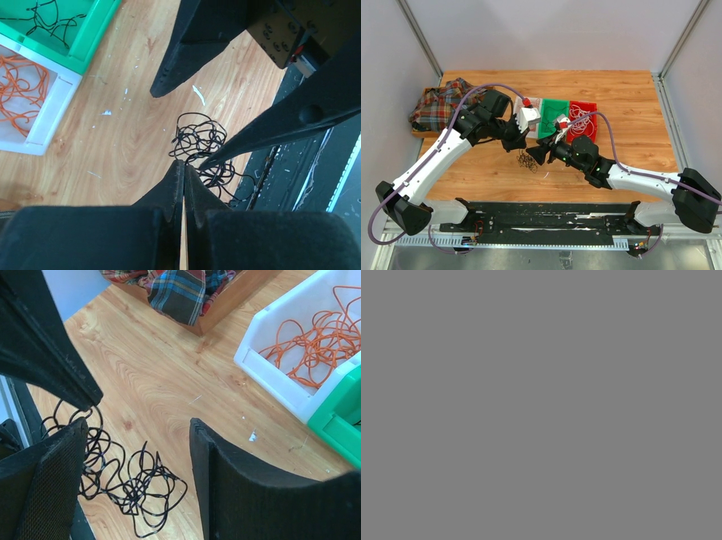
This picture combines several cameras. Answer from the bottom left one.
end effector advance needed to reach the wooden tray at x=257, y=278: 340 mm
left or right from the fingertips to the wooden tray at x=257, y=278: right
